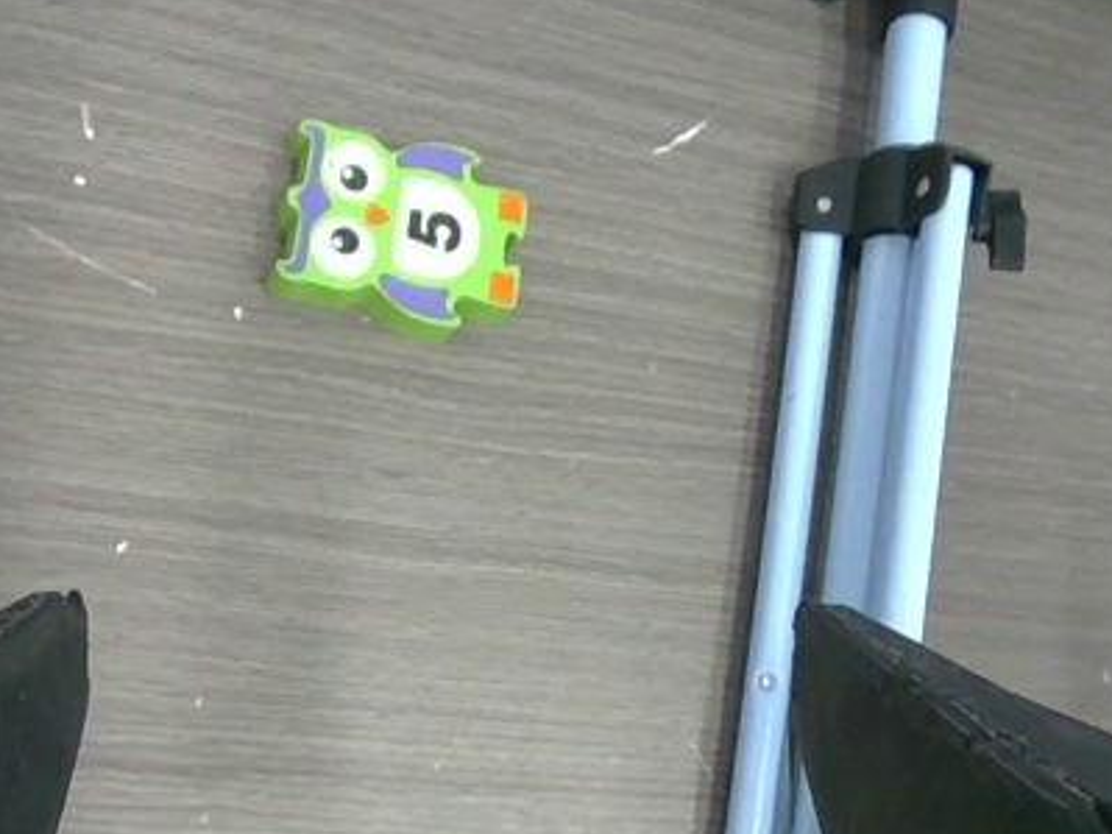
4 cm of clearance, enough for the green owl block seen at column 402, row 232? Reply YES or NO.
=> NO.
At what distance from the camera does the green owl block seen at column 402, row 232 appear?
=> 337 mm or so.
